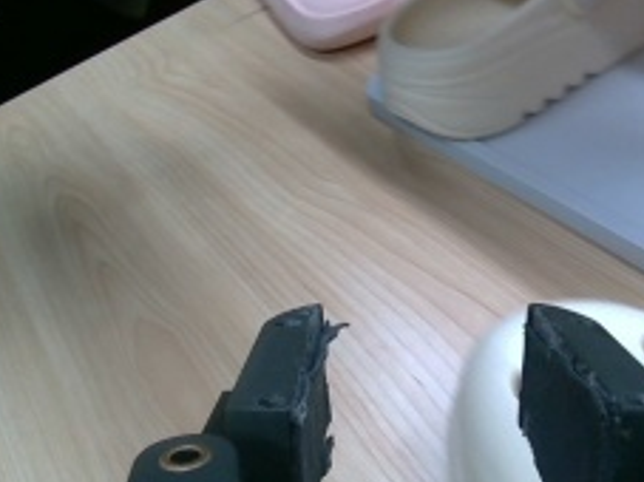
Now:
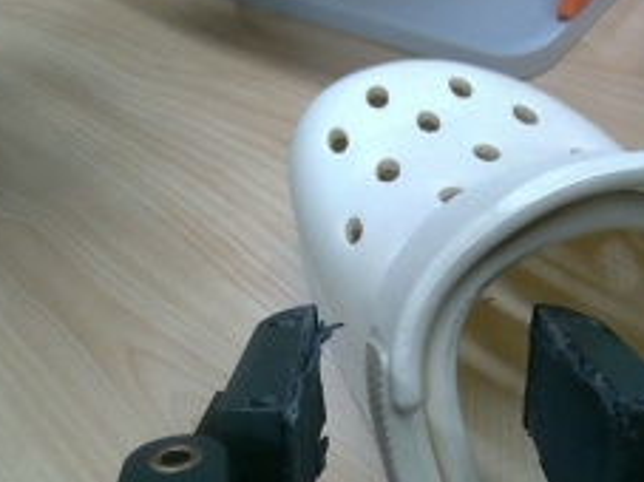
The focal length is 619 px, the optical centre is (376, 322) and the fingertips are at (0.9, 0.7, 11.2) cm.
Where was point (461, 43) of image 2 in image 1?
[627, 238]
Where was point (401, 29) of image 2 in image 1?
[567, 206]
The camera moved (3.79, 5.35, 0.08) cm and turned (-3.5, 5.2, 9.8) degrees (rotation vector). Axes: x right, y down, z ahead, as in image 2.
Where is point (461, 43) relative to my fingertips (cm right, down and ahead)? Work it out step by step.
Match in image 1: (627, 238)
Lens distortion: small
With the camera's turn undone = (627, 238) rotated by (3.5, -5.2, -9.8) degrees = (546, 166)
Parallax in y = 166 - 43 = 123 px
Pixels from centre = 166 - 322 = -156 px
Depth = (focal length * move down - pixels from centre * move ahead) / parallax = (619 * 5.35 - (-156) * 0.08) / 123 = (3311.65 - (-12.48)) / 123 = 3324.13 / 123 = 27.0 cm
Right of the camera = (x - centre x) * depth / focal length = (461 - 376) * 27.0 / 619 = 3.7 cm
Down from the camera = (y - centre y) * depth / focal length = (43 - 322) * 27.0 / 619 = -12.2 cm
Offset = (right, down, depth) - fingertips = (3.7, -12.2, 27.0) - (0.9, 0.7, 11.2) = (2.8, -12.9, 15.8) cm
Between the fingers? no
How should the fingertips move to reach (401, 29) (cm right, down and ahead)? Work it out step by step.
Match in image 1: (567, 206)
Lens distortion: small
With the camera's turn undone = (567, 206) rotated by (3.5, -5.2, -9.8) degrees = (484, 143)
Parallax in y = 143 - 29 = 114 px
Pixels from centre = 143 - 322 = -179 px
Depth = (focal length * move down - pixels from centre * move ahead) / parallax = (619 * 5.35 - (-179) * 0.08) / 114 = (3311.65 - (-14.32)) / 114 = 3325.97 / 114 = 29.2 cm
Right of the camera = (x - centre x) * depth / focal length = (401 - 376) * 29.2 / 619 = 1.2 cm
Down from the camera = (y - centre y) * depth / focal length = (29 - 322) * 29.2 / 619 = -13.8 cm
Offset = (right, down, depth) - fingertips = (1.2, -13.8, 29.2) - (0.9, 0.7, 11.2) = (0.3, -14.5, 18.0) cm
Between the fingers? no
